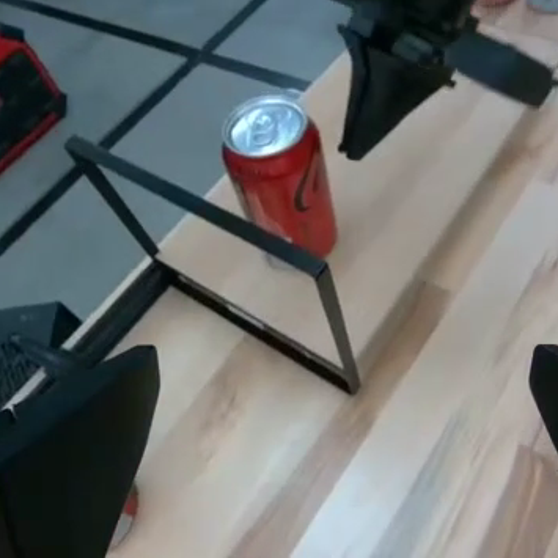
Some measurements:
Gripper needs to go left or right to reach the red can at pixel [274, 159]?
left
What forward distance along the gripper's axis separates the fingertips from the red can at pixel [274, 159] in cm? Just the number.
22.3
